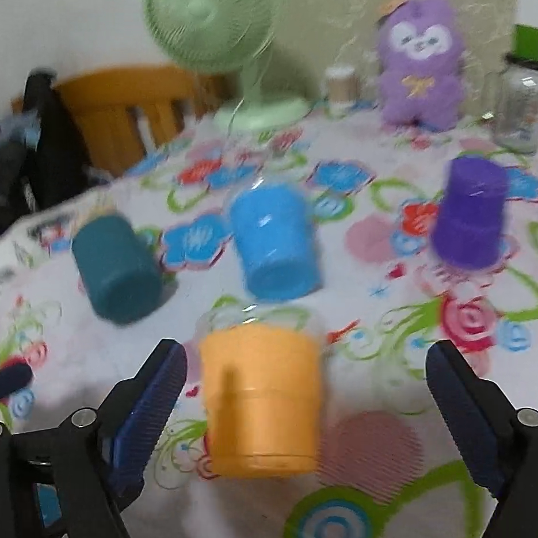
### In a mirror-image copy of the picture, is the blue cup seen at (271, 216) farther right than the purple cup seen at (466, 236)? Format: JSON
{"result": "yes"}

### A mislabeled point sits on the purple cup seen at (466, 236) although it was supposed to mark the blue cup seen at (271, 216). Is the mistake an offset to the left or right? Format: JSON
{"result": "right"}

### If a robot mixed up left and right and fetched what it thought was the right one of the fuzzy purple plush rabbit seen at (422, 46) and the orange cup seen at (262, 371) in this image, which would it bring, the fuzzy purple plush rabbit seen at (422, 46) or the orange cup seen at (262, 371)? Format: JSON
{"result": "the orange cup"}

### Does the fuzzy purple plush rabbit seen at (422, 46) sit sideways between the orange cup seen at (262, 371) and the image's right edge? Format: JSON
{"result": "yes"}

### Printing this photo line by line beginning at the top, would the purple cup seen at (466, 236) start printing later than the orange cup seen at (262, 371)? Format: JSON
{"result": "no"}

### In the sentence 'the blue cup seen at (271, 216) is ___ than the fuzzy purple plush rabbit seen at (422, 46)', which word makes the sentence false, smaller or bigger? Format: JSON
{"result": "bigger"}

